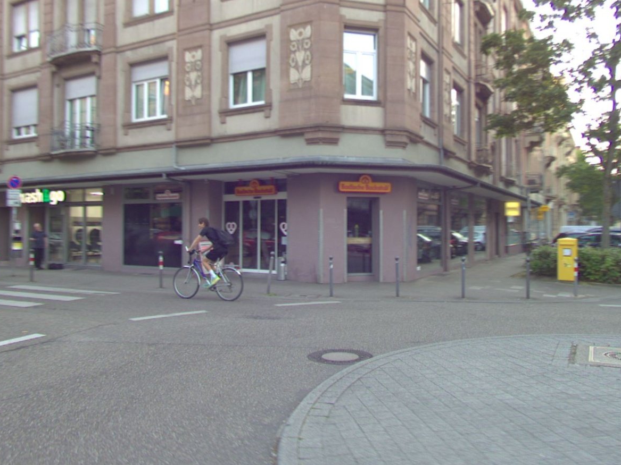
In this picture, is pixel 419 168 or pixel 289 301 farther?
pixel 419 168

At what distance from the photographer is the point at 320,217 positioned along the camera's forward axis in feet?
47.3

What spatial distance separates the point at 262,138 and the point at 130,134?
18.4 feet

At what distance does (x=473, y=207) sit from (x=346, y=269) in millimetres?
10039

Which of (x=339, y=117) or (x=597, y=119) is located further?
(x=597, y=119)

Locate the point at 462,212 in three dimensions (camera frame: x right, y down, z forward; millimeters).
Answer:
(6284, -806, 22096)

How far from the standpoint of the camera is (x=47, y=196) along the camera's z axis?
63.8 feet

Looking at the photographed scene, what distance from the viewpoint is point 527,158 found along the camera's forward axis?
122 feet

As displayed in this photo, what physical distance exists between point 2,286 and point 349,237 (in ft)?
33.2

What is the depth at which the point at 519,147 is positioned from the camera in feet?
114

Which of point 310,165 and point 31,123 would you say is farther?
point 31,123

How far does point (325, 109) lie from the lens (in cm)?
1449

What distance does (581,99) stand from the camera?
55.8ft

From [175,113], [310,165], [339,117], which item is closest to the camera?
[310,165]

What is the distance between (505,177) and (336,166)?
61.9 feet

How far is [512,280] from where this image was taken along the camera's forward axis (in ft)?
54.3

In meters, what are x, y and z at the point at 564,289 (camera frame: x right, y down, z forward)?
(6.94, 1.52, 14.69)

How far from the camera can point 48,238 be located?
20.2 m

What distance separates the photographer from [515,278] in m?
17.7

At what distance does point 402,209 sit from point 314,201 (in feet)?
8.52

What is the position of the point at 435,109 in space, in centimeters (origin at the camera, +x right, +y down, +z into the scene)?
(431, -413, 1830)

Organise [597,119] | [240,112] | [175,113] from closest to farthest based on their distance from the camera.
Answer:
[240,112] → [175,113] → [597,119]

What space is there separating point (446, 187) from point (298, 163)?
721cm
